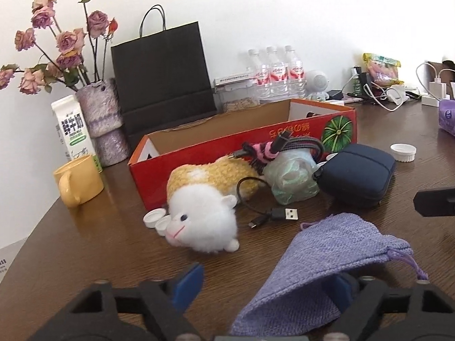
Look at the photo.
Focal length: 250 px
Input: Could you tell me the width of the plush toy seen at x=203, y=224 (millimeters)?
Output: 54 mm
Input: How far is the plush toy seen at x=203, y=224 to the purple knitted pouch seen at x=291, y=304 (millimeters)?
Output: 96 mm
